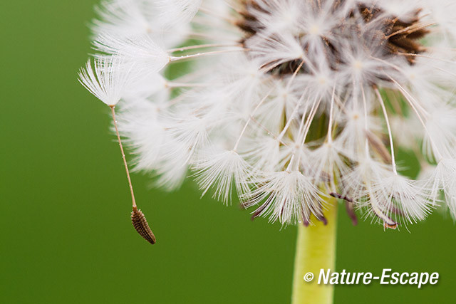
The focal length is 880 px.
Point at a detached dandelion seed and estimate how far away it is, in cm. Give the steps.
Location: (110, 96)
Edges: (99, 58), (150, 243)
Apparent size = √((150 - 99)² + (243 - 58)²) = 192 px
Real size ≈ 1.7 cm
Distance = focal length × real size / apparent size = 880 × 1.7 / 192 = 7.8 cm
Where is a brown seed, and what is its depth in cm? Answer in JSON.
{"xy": [142, 226], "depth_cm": 7.6}
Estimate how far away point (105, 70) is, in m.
0.08
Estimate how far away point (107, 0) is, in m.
0.09
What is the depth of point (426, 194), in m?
0.08
